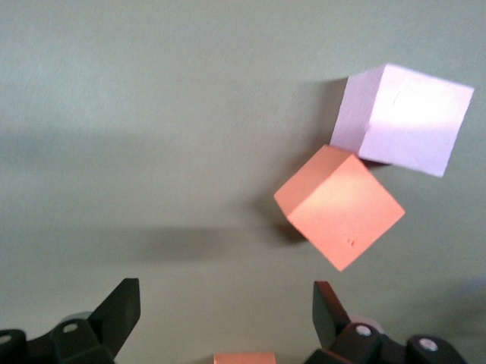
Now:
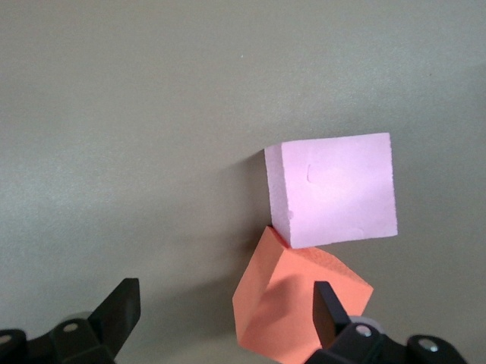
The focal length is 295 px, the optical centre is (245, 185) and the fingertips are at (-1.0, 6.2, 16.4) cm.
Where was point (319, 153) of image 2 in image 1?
[412, 84]
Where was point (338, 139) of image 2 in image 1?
[432, 78]
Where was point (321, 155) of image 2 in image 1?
[413, 86]
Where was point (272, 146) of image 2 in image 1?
[363, 73]
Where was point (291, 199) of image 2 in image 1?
[374, 115]
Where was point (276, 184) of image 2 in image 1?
[356, 105]
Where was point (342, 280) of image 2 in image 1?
[384, 198]
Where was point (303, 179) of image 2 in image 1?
[390, 101]
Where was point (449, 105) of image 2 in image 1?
out of view
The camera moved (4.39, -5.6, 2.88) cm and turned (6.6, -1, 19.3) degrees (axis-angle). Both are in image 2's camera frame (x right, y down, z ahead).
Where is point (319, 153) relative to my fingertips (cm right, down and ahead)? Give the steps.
Match in image 1: (412, 84)
Lens distortion: small
Without the rotation = (412, 84) rotated by (-6.6, 1, -19.3) degrees = (376, 71)
Parallax in y = 71 − 153 = -82 px
Pixels from centre = 71 − 185 = -114 px
Depth = (focal length × move down − pixels from centre × move ahead) / parallax = (295 × (-5.6) − (-114) × 2.88) / (-82) = (-1652 − (-328.32)) / (-82) = -1323.68 / (-82) = 16.1 cm
Right of the camera = (x − centre x) × depth / focal length = (319 − 245) × 16.1 / 295 = 4.0 cm
Down from the camera = (y − centre y) × depth / focal length = (153 − 185) × 16.1 / 295 = -1.7 cm
Offset = (right, down, depth) − fingertips = (4.0, -1.7, 16.1) − (-1.0, 6.2, 16.4) = (5.0, -7.9, -0.3) cm
Would the fingertips close on that exact spot? no
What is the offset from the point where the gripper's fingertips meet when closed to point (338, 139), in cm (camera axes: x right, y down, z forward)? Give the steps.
Match in image 1: (432, 78)
Lens distortion: small
Without the rotation = (432, 78) rotated by (-6.6, 1, -19.3) degrees = (392, 60)
Parallax in y = 60 − 139 = -79 px
Pixels from centre = 60 − 185 = -125 px
Depth = (focal length × move down − pixels from centre × move ahead) / parallax = (295 × (-5.6) − (-125) × 2.88) / (-79) = (-1652 − (-360)) / (-79) = -1292 / (-79) = 16.4 cm
Right of the camera = (x − centre x) × depth / focal length = (338 − 245) × 16.4 / 295 = 5.2 cm
Down from the camera = (y − centre y) × depth / focal length = (139 − 185) × 16.4 / 295 = -2.6 cm
Offset = (right, down, depth) − fingertips = (5.2, -2.6, 16.4) − (-1.0, 6.2, 16.4) = (6.2, -8.8, 0.0) cm
Would the fingertips close on that exact spot? no
